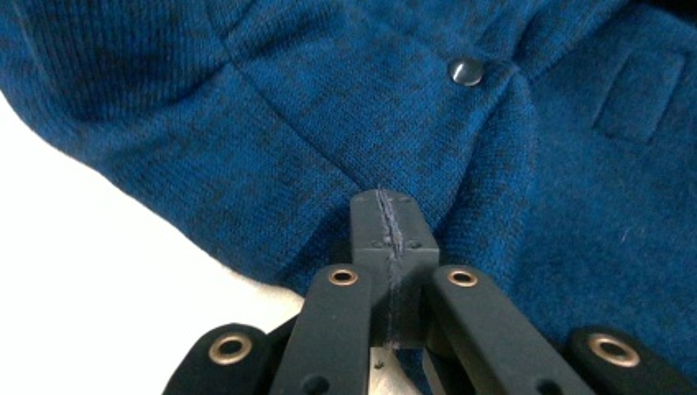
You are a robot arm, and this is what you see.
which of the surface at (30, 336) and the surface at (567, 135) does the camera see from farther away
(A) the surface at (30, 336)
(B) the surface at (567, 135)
B
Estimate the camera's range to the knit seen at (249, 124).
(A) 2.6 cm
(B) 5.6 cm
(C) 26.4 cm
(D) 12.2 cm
D
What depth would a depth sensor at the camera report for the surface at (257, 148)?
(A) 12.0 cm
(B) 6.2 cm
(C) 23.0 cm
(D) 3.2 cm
A
